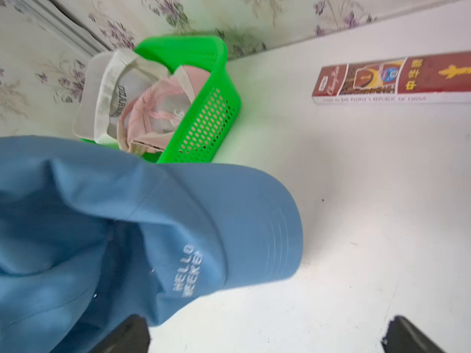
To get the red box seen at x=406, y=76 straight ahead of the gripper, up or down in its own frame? The gripper should go up.
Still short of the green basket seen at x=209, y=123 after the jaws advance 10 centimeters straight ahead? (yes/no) yes
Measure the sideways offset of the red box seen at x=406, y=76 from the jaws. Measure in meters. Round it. Maybe 0.16 meters to the right.
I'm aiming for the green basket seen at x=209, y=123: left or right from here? My answer: left.
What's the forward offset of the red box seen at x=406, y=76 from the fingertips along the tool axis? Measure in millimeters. 246 millimeters in the pointing direction.
